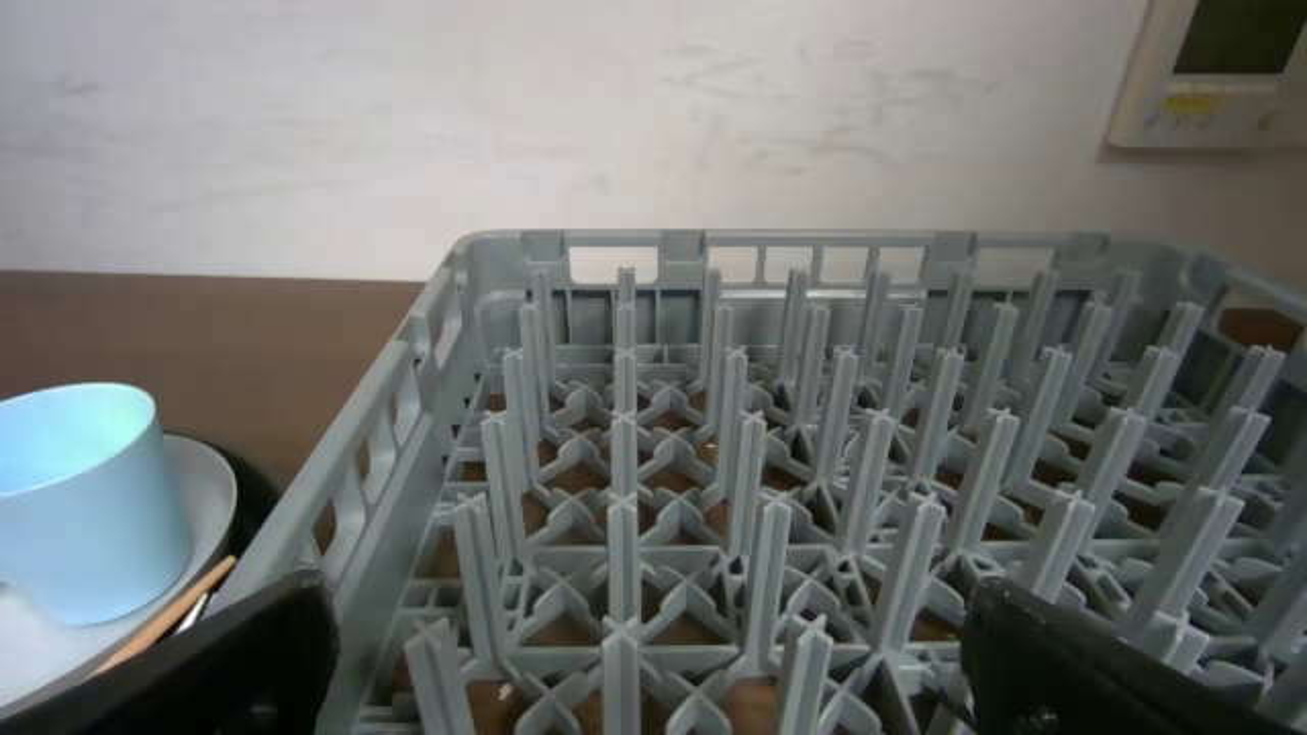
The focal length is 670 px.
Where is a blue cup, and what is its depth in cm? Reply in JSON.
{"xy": [92, 507], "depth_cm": 24.9}
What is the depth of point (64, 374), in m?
0.486
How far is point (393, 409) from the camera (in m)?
0.315
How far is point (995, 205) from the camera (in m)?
0.579
